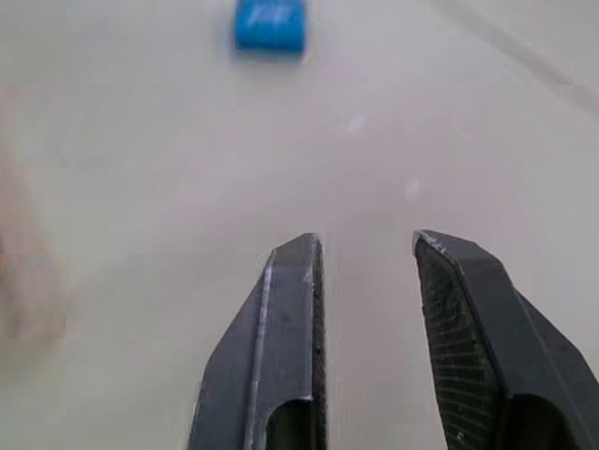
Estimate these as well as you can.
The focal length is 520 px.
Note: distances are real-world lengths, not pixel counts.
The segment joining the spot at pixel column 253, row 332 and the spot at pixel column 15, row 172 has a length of fourteen centimetres.
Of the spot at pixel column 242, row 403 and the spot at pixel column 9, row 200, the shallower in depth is the spot at pixel column 242, row 403.
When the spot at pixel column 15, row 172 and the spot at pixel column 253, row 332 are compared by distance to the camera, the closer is the spot at pixel column 253, row 332.
